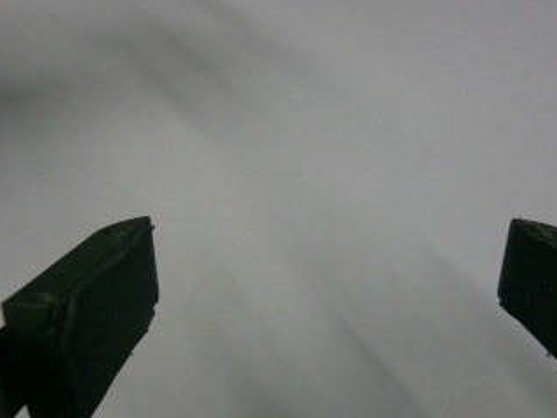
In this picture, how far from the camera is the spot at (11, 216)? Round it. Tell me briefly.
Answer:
The depth of the spot at (11, 216) is 18 centimetres.
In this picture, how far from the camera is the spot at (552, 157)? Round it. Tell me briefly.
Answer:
The depth of the spot at (552, 157) is 19 centimetres.
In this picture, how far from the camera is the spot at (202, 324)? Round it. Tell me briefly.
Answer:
The depth of the spot at (202, 324) is 14 centimetres.
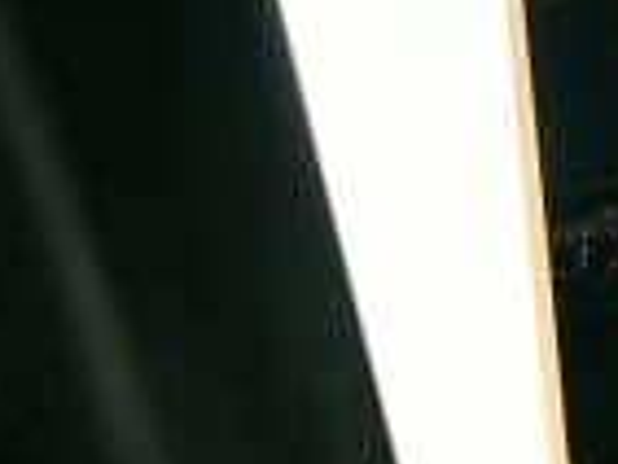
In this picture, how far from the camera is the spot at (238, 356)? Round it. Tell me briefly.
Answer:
The depth of the spot at (238, 356) is 7 centimetres.
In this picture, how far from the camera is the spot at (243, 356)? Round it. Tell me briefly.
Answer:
The depth of the spot at (243, 356) is 7 centimetres.
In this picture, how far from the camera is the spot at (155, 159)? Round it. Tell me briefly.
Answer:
The depth of the spot at (155, 159) is 6 centimetres.
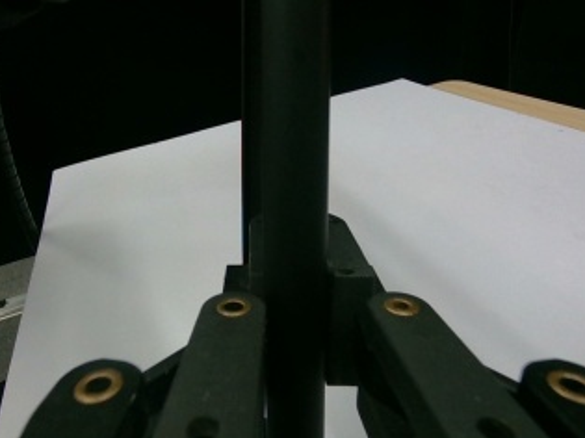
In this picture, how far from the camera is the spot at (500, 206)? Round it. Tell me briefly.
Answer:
The depth of the spot at (500, 206) is 31 centimetres.
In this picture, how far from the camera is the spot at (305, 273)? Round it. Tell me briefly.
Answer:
The depth of the spot at (305, 273) is 8 centimetres.
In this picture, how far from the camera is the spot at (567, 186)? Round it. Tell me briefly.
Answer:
The depth of the spot at (567, 186) is 32 centimetres.
